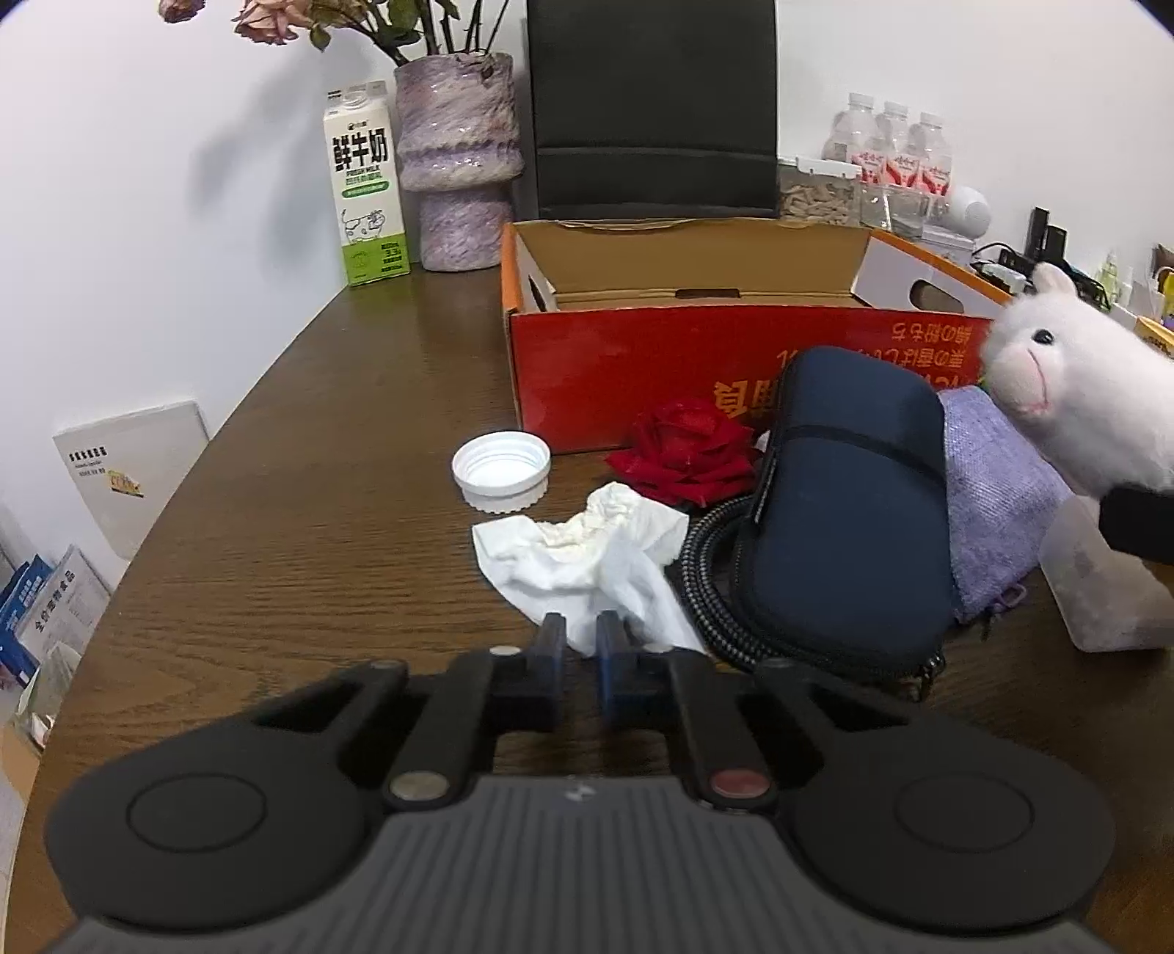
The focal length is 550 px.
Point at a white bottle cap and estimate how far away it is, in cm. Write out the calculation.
Location: (499, 472)
Opposite edges: (453, 472), (548, 472)
Size in the image = 548 − 453 = 95 px
Physical size ≈ 4.0 cm
Distance from the camera = focal length × physical size / size in the image = 550 × 4.0 / 95 = 23.2 cm
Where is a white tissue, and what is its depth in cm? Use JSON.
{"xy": [588, 564], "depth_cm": 17.2}
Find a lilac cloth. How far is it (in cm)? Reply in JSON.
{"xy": [1004, 492], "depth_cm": 19.1}
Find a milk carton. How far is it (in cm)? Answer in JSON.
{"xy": [365, 183], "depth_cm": 48.6}
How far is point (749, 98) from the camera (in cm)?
44.0
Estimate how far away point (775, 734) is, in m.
0.078
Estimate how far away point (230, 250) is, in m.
0.587
